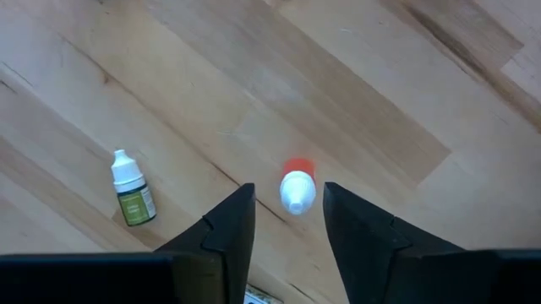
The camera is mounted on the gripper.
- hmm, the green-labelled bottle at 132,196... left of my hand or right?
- Left
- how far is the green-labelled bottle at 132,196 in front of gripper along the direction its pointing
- 2 inches
